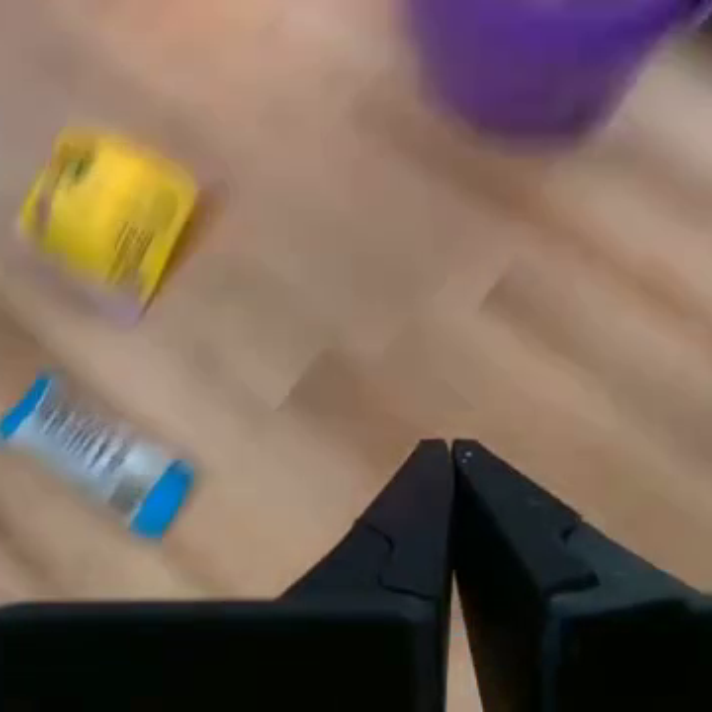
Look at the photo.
Q: If the yellow packet at (113, 196) slides right in the image, does the sideways gap between it and the purple cup at (531, 60) get smaller?
A: Yes
Q: If this photo were flipped vertically, which side would the yellow packet at (113, 196) be on, right or left?
A: Left
Q: Would a gripper moving from the slim blue-and-white candy bar at (121, 467) to the purple cup at (531, 60) need to go leftward in the frame?
A: No
Q: If a grasp were aimed at the exact centre of this view, on which side of the slim blue-and-white candy bar at (121, 467) would the gripper close, right or left?
A: Right
Q: Measuring distance in pixels from the image's bottom edge, which of the yellow packet at (113, 196) or the purple cup at (531, 60) is farther?
A: The purple cup
